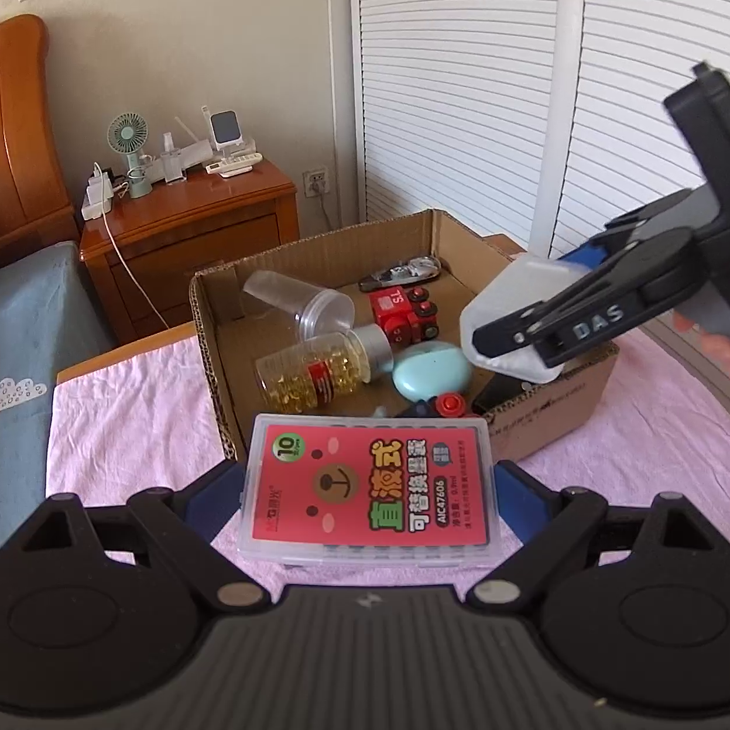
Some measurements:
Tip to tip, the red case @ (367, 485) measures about 0.082 meters.
